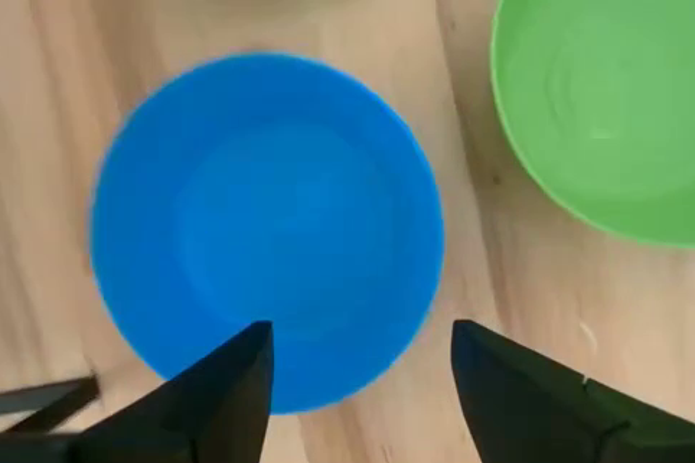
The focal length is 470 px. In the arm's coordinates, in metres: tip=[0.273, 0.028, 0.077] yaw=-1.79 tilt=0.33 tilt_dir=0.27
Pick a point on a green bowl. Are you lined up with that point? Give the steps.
Green bowl: pixel (645, 117)
Where the gripper would land: (380, 304)
Error right in the image ≈ 0.099 m
Error up in the image ≈ 0.070 m
Image right, in the arm's axes = (cos(yaw), sin(yaw)) = (cos(-1.79), sin(-1.79)) = (-0.217, -0.976)
Image up, in the arm's axes = (-sin(yaw), cos(yaw)) = (0.976, -0.217)
Move = error right × image right + error up × image up = 0.099 × (-0.217, -0.976) + 0.070 × (0.976, -0.217) = (0.047, -0.112) m
New position = tip + move = (0.273, 0.028) + (0.047, -0.112) = (0.320, -0.084) m
Length of the move = √(0.047² + (-0.112)²) = 0.121 m
Lined up (within 0.02 m)? 0.121 ≥ 0.02, so no
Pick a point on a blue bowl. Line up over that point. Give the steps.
Blue bowl: pixel (267, 230)
Where the gripper would land: (380, 304)
Error right in the image ≈ -0.048 m
Error up in the image ≈ 0.028 m
Image right, in the arm's axes = (cos(yaw), sin(yaw)) = (cos(-1.79), sin(-1.79)) = (-0.217, -0.976)
Image up, in the arm's axes = (-sin(yaw), cos(yaw)) = (0.976, -0.217)
Move = error right × image right + error up × image up = -0.048 × (-0.217, -0.976) + 0.028 × (0.976, -0.217) = (0.038, 0.041) m
New position = tip + move = (0.273, 0.028) + (0.038, 0.041) = (0.311, 0.069) m
Length of the move = √(0.038² + 0.041²) = 0.056 m
Already lined up (within 0.02 m)? 0.056 ≥ 0.02, so no
